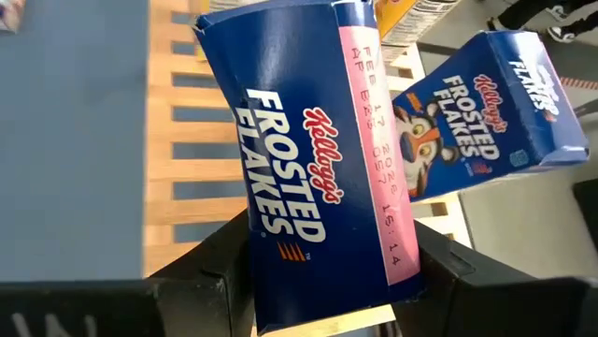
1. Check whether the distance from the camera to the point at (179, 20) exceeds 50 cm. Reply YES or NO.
NO
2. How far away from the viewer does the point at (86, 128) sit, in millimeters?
343 mm
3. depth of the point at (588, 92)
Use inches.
90 in
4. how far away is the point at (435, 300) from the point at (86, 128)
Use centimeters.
39 cm
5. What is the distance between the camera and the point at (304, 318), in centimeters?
7 cm
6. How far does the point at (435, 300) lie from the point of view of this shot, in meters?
0.07 m
